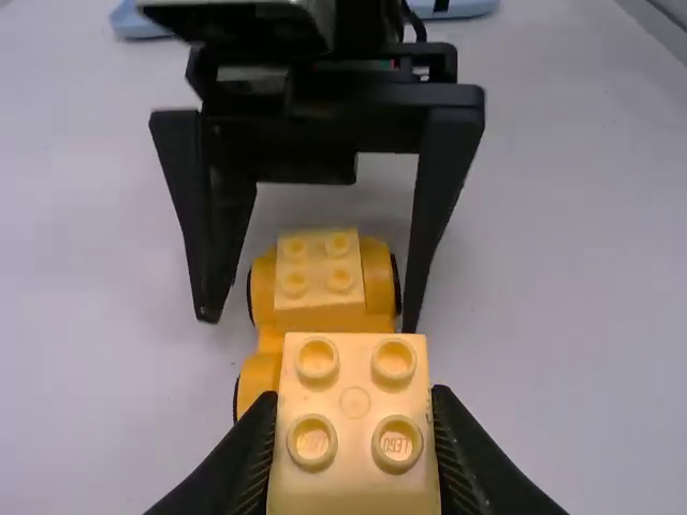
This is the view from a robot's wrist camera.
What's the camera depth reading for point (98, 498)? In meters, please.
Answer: 0.145 m, roughly.
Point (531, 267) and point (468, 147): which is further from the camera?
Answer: It's point (531, 267).
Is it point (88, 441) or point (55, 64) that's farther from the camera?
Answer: Point (55, 64) is farther.
